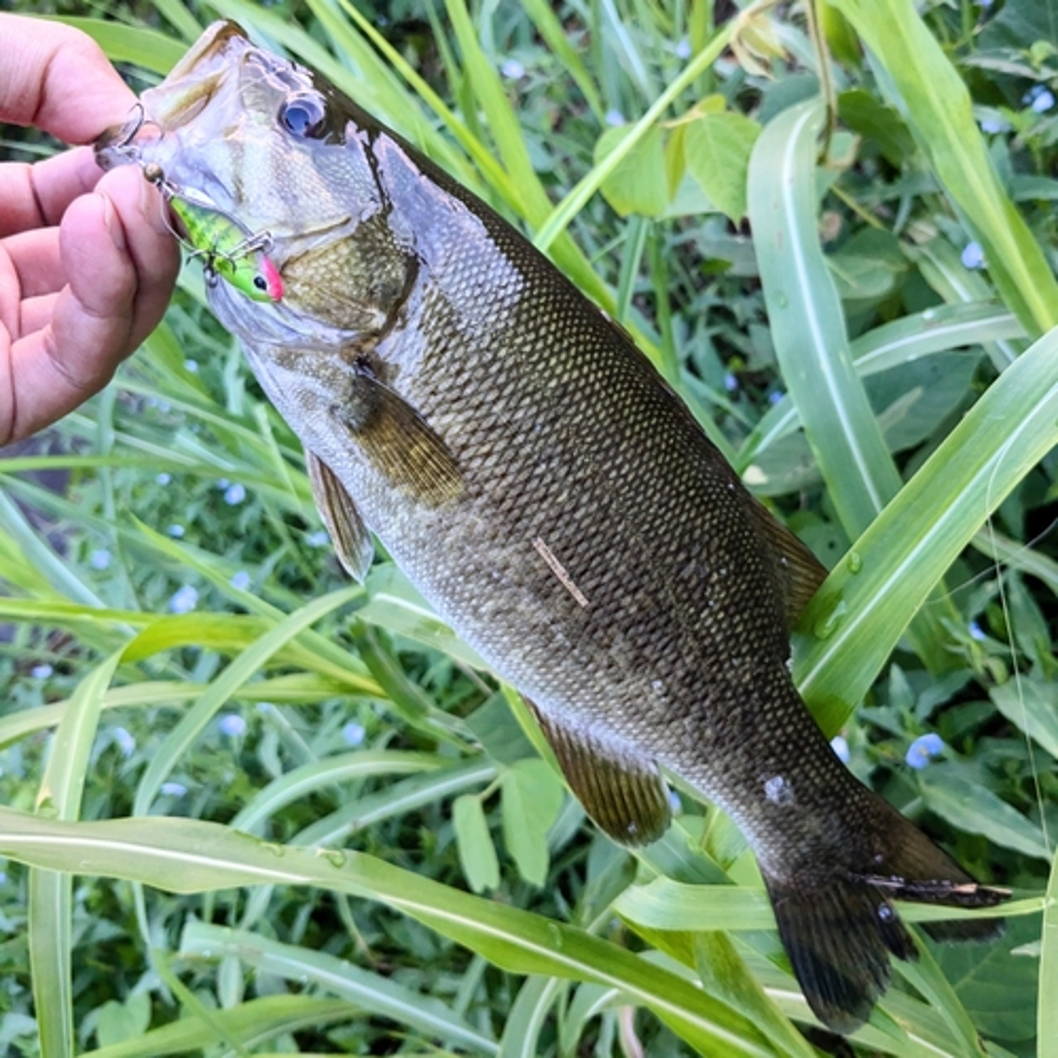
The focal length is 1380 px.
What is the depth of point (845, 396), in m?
0.465
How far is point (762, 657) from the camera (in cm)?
40.2
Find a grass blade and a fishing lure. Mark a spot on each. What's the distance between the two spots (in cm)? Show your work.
Grass blade: pixel (813, 320), depth: about 46.9 cm
Fishing lure: pixel (221, 242), depth: about 37.5 cm
Offset across the image: about 18.0 cm
Depth offset = 46.9 - 37.5 = 9.4 cm
Distance = sqrt(offset across the image^2 + depth offset^2) = sqrt(18.0^2 + 9.4^2) = 20.3 cm
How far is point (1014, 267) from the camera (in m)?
0.431
